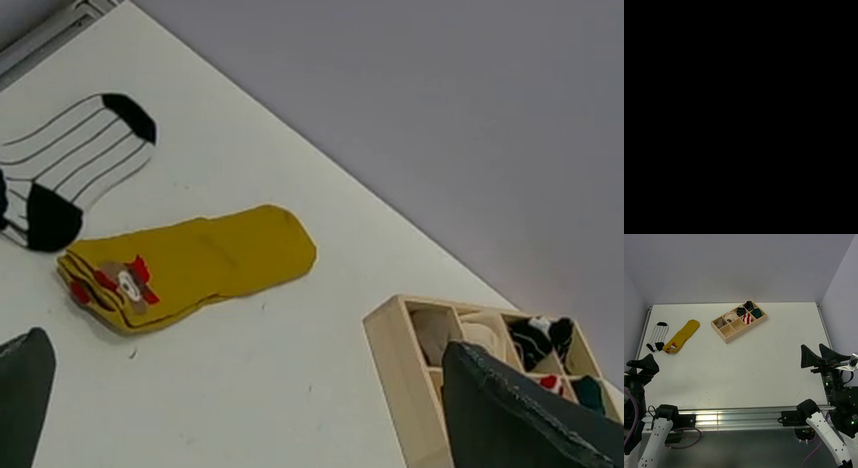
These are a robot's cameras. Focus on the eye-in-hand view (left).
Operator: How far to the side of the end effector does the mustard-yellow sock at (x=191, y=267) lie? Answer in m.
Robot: 0.067 to the left
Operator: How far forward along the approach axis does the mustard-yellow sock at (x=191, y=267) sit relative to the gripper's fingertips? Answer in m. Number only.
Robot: 0.298
